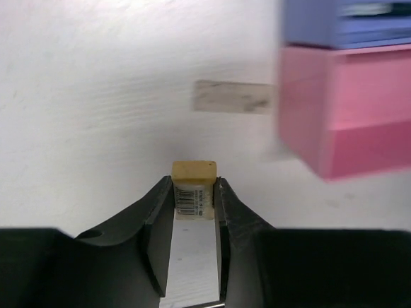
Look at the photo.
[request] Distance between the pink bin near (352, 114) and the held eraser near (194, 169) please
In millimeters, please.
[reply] 158 mm.
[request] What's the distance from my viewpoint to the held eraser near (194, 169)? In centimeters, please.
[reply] 13.7 cm.
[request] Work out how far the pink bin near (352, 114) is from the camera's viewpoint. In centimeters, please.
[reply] 22.4 cm.
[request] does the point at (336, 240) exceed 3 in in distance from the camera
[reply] No.
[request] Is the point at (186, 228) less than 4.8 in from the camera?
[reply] No.
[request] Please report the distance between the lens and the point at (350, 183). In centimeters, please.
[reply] 25.7 cm.
